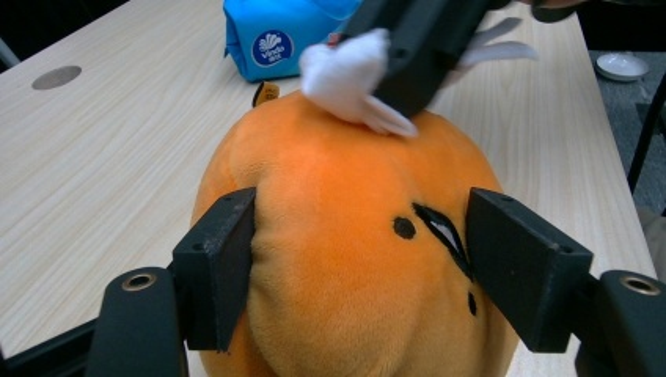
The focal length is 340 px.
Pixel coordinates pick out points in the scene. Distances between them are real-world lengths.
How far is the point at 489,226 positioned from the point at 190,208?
0.191m

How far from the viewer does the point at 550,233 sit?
6.8 centimetres

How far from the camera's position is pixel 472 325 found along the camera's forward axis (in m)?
0.078

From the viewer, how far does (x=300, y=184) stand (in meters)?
0.080

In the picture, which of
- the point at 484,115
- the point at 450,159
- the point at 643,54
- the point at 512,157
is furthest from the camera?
the point at 643,54

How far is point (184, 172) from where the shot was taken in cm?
24.6

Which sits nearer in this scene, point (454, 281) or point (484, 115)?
point (454, 281)

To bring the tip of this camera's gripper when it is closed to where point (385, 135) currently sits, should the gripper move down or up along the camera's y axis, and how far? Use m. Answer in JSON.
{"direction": "up", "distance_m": 0.022}

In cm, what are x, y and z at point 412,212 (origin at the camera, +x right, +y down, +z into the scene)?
(1.9, 0.6, 8.1)

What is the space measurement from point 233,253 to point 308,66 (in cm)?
5.8

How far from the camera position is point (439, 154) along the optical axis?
9.7 centimetres

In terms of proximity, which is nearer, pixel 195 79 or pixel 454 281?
pixel 454 281

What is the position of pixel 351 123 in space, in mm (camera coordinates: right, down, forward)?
(5, -17, 91)

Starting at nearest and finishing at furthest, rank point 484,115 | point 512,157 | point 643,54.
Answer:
point 512,157, point 484,115, point 643,54

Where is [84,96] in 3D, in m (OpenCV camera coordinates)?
(-0.246, -0.091, 0.334)

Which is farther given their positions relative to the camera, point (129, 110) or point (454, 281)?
point (129, 110)

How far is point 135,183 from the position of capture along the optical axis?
0.797 ft

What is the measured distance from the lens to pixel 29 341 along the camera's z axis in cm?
17.3

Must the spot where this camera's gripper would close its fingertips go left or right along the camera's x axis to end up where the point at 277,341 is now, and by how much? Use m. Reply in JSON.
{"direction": "left", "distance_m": 0.021}

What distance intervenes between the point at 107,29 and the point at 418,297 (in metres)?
0.546

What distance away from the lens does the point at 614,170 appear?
209 millimetres

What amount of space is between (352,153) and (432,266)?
3.2cm

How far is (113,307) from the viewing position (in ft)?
0.175

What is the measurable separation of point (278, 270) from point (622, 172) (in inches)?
9.24

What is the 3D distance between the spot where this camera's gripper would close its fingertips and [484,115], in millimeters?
185

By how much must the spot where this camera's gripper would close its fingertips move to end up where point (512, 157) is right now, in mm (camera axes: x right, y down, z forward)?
(109, -28, 110)

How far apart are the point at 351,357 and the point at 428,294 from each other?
2.1cm
